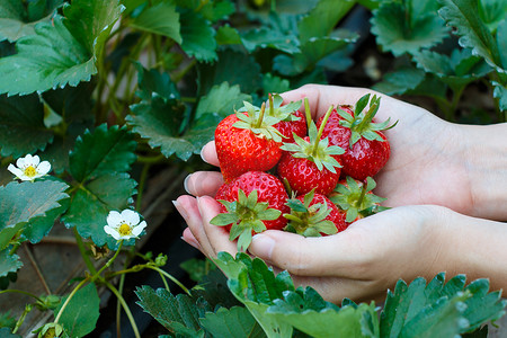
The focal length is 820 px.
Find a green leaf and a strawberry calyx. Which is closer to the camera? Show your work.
Green leaf: at (99, 206), depth ≈ 56.1 cm
Strawberry calyx: at (245, 218), depth ≈ 49.1 cm
Comparison: 49.1 < 56.1
Closer to the camera: strawberry calyx
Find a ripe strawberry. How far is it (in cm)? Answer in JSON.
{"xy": [310, 162], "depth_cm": 52.0}
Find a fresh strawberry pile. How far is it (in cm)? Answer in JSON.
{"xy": [298, 167], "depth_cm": 52.2}
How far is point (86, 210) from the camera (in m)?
0.558
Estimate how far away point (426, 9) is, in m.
0.720
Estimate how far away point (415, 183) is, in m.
0.597
